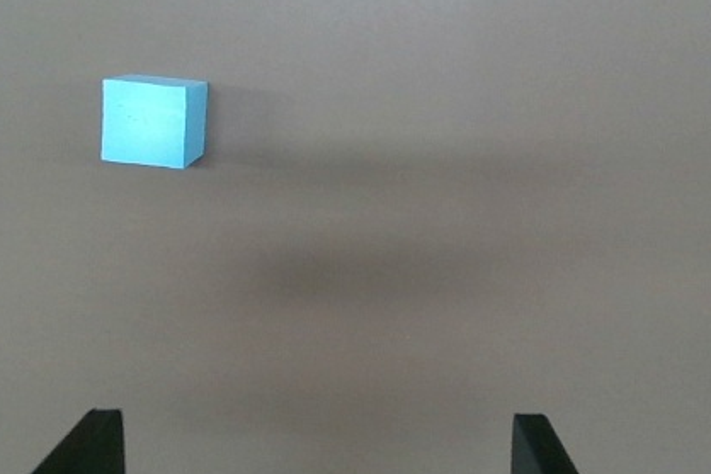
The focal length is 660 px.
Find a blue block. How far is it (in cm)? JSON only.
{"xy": [155, 114], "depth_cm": 47.4}
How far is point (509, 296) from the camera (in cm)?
55.4
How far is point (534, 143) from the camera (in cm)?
52.5
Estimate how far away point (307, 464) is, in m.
0.592
